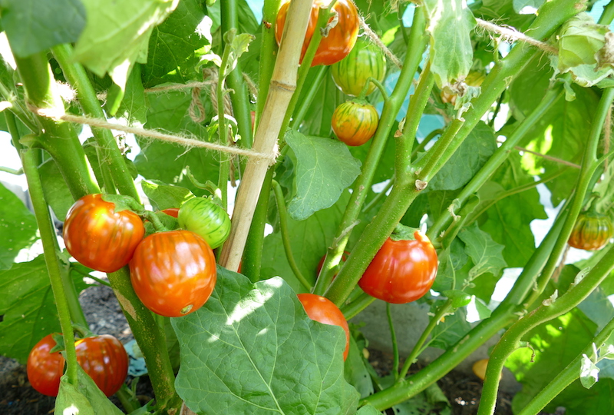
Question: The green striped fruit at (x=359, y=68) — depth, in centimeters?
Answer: Looks like 47.1 cm.

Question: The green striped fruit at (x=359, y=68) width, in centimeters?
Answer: 4.0 cm, roughly.

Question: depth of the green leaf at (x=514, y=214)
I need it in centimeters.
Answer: That's 67.1 cm.

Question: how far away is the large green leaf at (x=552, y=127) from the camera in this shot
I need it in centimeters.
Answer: It's 61.8 cm away.

